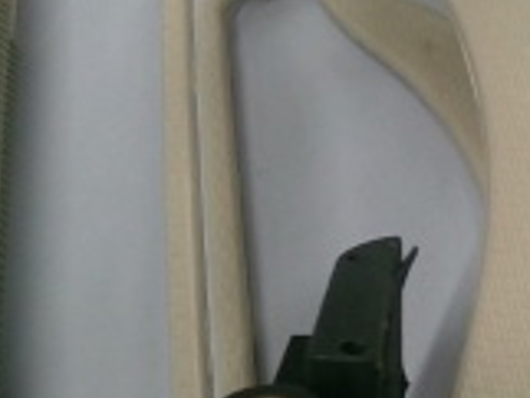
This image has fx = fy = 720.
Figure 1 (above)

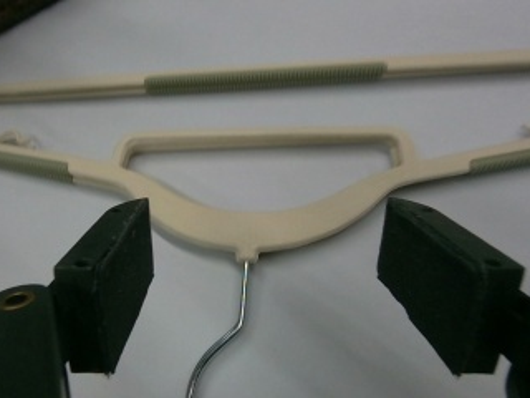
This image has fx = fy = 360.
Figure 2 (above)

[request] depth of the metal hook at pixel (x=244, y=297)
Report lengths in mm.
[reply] 148 millimetres
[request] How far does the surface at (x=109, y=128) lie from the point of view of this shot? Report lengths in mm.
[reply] 217 millimetres
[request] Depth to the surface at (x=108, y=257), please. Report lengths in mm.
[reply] 70 millimetres
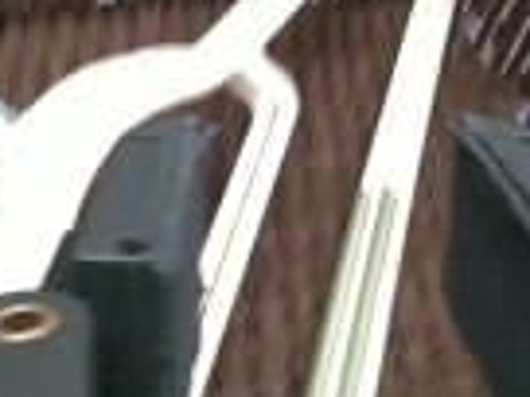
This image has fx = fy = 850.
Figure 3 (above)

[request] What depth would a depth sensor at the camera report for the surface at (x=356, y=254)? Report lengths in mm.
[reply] 280 millimetres
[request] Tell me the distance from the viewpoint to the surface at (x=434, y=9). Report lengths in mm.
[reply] 343 millimetres
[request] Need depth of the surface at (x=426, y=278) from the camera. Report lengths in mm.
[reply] 296 millimetres
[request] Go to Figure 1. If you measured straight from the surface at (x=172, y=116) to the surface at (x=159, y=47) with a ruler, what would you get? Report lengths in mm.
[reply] 23 millimetres
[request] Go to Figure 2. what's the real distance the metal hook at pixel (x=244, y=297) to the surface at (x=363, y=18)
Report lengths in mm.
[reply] 224 millimetres
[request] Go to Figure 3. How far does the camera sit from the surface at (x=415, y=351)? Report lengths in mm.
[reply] 278 millimetres
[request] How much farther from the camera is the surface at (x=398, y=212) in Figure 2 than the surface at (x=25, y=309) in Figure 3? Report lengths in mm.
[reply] 25 millimetres
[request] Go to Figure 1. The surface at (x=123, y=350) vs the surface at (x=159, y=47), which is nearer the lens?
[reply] the surface at (x=123, y=350)
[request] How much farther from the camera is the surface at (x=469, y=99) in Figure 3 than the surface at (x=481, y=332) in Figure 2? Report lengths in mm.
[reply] 272 millimetres
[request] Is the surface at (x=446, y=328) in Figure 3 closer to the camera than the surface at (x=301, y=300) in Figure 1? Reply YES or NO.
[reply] NO
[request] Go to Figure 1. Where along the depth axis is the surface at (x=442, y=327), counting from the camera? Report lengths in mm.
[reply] 118 millimetres
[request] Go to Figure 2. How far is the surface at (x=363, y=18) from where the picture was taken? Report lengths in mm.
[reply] 268 millimetres
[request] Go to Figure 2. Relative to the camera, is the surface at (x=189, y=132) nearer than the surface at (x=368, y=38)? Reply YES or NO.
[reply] YES
